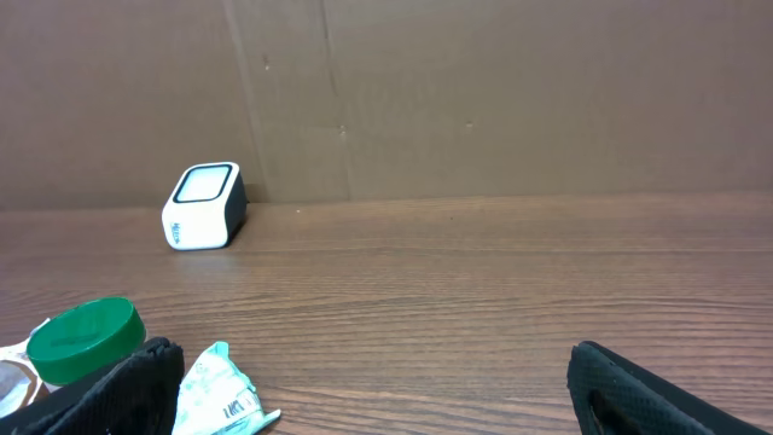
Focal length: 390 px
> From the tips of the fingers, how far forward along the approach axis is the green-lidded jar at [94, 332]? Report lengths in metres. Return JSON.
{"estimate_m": 0.142}
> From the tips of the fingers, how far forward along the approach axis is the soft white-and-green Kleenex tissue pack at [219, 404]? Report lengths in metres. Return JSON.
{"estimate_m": 0.123}
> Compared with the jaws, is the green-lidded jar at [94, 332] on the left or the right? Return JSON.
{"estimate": "left"}
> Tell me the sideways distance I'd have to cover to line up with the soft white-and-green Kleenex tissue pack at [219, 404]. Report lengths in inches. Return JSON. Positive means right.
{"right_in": -4.6}
